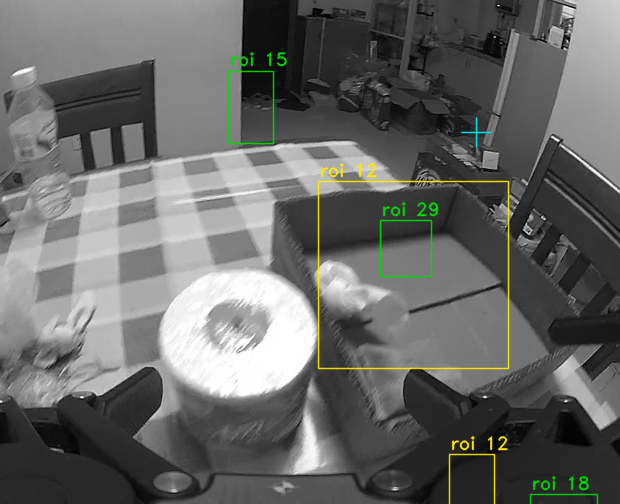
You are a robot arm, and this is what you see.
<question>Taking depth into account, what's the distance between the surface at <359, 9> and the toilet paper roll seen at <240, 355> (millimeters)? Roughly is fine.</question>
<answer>~4335 millimetres</answer>
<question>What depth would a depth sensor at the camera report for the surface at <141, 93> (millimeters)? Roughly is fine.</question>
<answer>~783 millimetres</answer>
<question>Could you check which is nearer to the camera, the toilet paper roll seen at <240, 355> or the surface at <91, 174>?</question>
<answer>The toilet paper roll seen at <240, 355></answer>
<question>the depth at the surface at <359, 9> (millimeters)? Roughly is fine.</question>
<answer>~3500 millimetres</answer>
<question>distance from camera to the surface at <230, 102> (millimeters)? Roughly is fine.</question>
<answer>~2028 millimetres</answer>
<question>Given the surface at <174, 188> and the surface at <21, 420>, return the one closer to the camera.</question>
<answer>The surface at <21, 420></answer>
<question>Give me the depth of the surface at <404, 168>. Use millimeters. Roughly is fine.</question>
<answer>~2496 millimetres</answer>
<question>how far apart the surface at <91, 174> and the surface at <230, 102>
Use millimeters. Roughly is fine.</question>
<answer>~1648 millimetres</answer>
